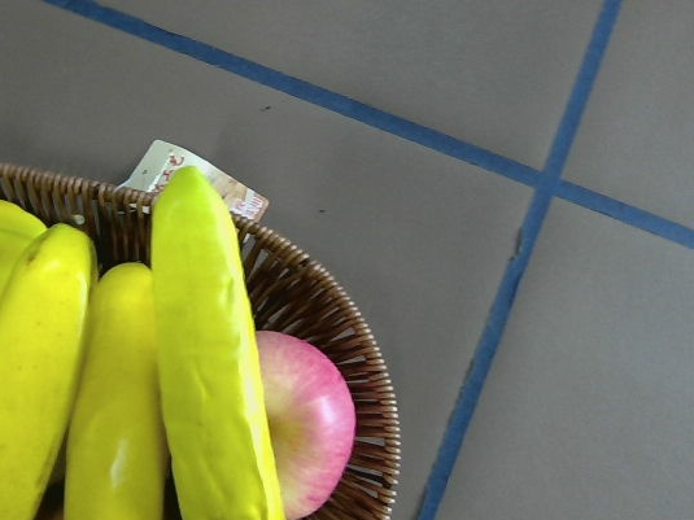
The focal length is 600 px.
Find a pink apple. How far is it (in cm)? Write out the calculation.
Position in the image: (311, 415)
Opposite edges: (299, 339), (325, 500)
Span in the image = √((325 − 299)² + (500 − 339)²) = 163 px
Actual span ≈ 6.8 cm
Depth = focal length × actual span / span in the image = 600 × 6.8 / 163 = 25.0 cm
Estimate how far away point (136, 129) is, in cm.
33.0
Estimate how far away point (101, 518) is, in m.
0.213
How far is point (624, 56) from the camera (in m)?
0.331
